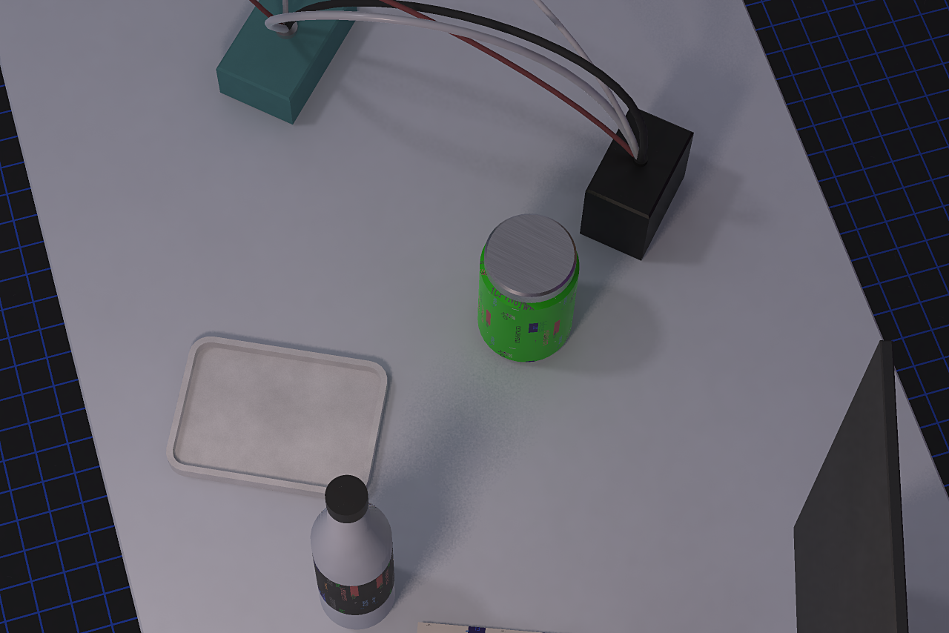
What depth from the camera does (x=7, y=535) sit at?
2.619 metres

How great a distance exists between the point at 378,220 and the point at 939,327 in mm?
1107

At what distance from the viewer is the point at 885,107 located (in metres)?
2.879

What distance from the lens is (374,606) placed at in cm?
168.0

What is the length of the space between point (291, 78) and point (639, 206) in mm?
326

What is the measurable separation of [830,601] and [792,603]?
0.238 meters

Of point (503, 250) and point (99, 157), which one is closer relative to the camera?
point (503, 250)

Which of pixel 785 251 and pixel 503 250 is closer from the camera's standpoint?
pixel 503 250

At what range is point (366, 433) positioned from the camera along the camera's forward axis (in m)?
1.787

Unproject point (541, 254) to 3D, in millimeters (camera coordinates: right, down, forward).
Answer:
(53, -48, 1715)

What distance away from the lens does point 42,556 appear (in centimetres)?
260.9

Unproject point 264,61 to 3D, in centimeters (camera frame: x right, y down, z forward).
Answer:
(-18.1, -22.0, 188.2)

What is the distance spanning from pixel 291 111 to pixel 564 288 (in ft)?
1.060

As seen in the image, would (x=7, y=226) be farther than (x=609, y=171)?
Yes

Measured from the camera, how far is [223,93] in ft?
6.283

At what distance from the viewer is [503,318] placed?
68.68 inches

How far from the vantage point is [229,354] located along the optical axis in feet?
5.951
